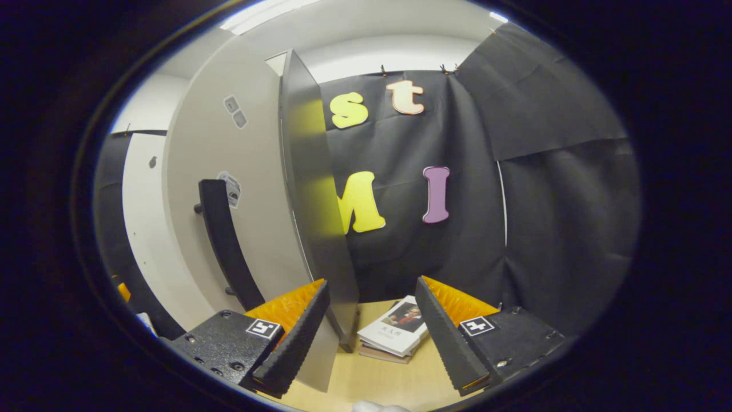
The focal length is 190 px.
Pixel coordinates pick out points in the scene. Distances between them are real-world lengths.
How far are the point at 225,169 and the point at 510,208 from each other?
103.0 centimetres

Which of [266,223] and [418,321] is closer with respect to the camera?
[266,223]

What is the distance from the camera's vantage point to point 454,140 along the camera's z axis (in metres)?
0.783

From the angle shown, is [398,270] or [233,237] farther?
[398,270]

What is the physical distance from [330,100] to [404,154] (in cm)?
53.1

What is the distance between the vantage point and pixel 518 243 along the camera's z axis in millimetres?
664

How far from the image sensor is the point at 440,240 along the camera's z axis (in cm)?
83.8

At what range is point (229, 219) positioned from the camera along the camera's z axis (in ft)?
0.408

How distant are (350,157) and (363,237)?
446 mm

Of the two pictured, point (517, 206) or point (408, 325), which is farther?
point (517, 206)

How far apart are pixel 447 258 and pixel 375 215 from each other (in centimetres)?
44.9

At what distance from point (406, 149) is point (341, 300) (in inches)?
29.98

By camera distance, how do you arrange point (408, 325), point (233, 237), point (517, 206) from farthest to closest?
1. point (517, 206)
2. point (408, 325)
3. point (233, 237)

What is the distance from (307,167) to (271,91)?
0.226m

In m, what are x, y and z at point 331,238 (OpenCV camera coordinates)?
(-0.093, 0.087, 0.489)

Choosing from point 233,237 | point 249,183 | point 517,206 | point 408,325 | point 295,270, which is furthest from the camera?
point 517,206

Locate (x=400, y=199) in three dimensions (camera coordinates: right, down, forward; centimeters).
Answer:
(15.7, -5.7, 83.6)

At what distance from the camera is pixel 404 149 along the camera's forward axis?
2.688 ft

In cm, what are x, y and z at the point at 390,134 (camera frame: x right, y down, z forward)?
(11.8, -41.6, 81.9)

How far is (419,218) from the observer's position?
83.6cm

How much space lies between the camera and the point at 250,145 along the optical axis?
21.9 centimetres

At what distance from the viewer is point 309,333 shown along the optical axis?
0.278ft

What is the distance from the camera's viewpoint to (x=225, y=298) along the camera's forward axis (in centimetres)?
12.9
